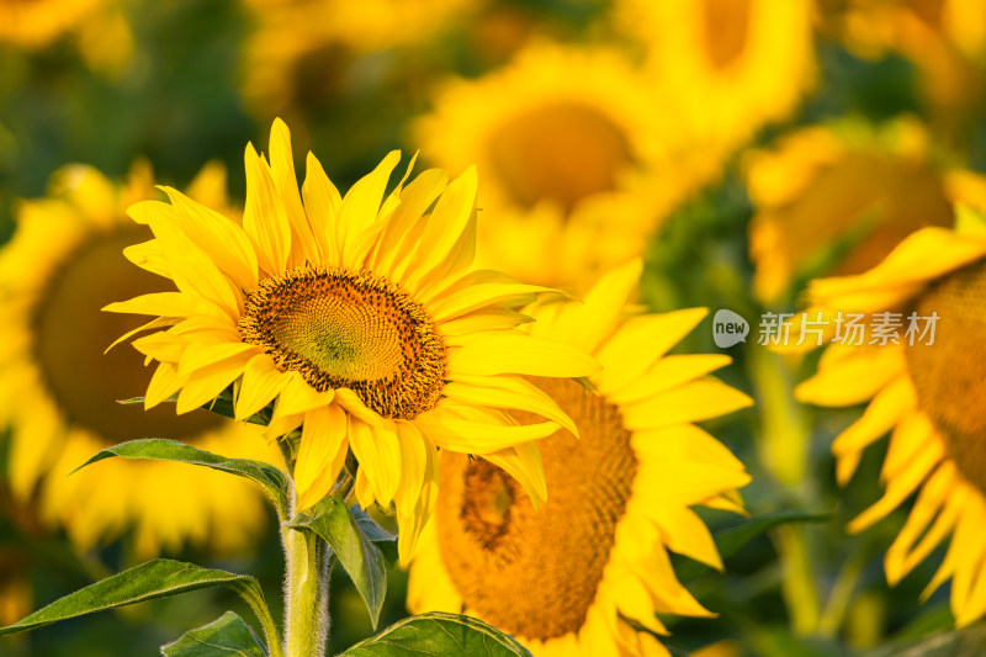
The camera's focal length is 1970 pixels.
Q: Could you tell me the width of the yellow sunflower petal @ (517, 356) in centimetres? Leave out the unit.
A: 1.7
Q: Figure out whether the green leaf @ (201, 457) or the sunflower center disc @ (550, 539) is nearer the camera.
A: green leaf
Q: Not the length, the width: how wide is the sunflower @ (350, 327) in centimetres? Leave out the unit.
A: 21.0
Q: Estimate the drooping petal @ (319, 454)'s real width, not how big it looks in the image. Report lengths in centimetres. Leave out the unit.
A: 1.9
Q: Ignore everything else; how wide is the sunflower center disc @ (550, 539) in centimetres? Leave out the unit.
A: 12.0
